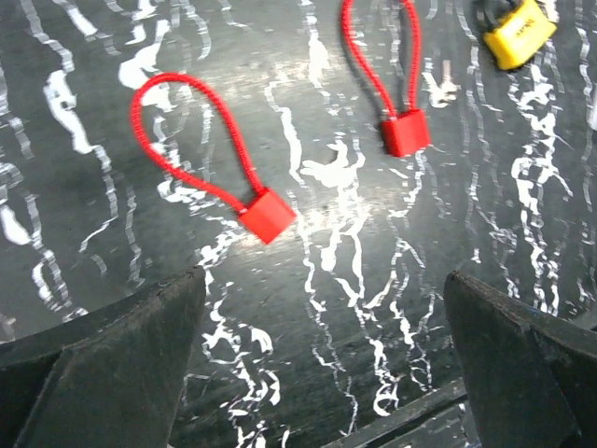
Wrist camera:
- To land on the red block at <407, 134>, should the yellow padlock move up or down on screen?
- down
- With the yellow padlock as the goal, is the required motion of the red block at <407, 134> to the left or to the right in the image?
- right
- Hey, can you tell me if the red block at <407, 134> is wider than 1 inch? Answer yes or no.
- yes
